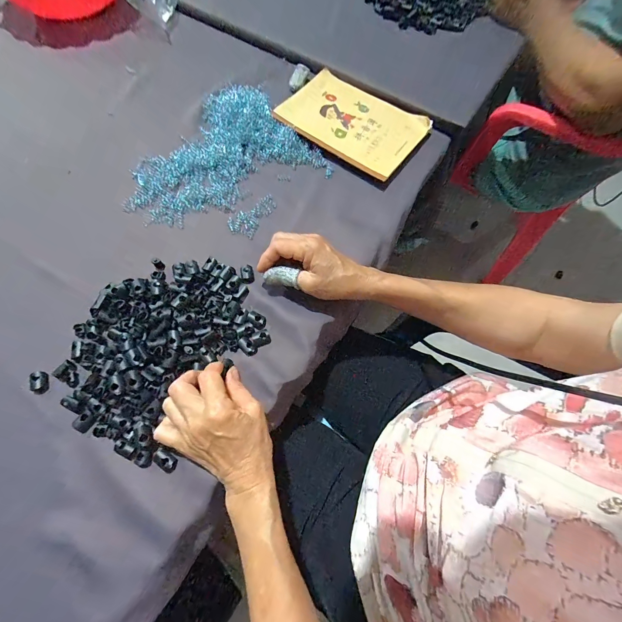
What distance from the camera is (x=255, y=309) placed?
1.205 ft

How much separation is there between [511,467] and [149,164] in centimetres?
55.1

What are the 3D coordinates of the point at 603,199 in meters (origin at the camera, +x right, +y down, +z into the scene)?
(1.266, -0.482, 1.329)

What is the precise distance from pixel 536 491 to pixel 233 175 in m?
0.47

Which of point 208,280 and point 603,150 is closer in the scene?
point 208,280

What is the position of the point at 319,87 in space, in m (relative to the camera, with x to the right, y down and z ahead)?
(0.013, -0.363, 0.500)

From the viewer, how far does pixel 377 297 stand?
0.35 meters

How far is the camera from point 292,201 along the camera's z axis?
16.87 inches

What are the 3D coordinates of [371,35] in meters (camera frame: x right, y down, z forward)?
(0.189, -0.867, 0.964)

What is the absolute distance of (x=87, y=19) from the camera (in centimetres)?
56.9

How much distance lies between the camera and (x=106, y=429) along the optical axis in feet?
1.03

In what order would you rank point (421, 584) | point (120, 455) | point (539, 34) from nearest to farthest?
1. point (421, 584)
2. point (120, 455)
3. point (539, 34)

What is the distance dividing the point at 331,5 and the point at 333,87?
2.294ft

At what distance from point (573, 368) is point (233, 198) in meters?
0.46

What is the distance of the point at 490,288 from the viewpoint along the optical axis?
353 millimetres

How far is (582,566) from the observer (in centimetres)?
16.1

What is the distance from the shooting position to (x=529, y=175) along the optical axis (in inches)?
24.42

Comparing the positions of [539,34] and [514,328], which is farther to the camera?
[539,34]

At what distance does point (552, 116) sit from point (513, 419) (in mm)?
544

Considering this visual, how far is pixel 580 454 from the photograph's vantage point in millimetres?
204

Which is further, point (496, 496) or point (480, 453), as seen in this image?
point (480, 453)

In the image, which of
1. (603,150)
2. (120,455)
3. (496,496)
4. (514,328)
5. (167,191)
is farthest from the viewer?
(603,150)

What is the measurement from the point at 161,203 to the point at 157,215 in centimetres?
2.0
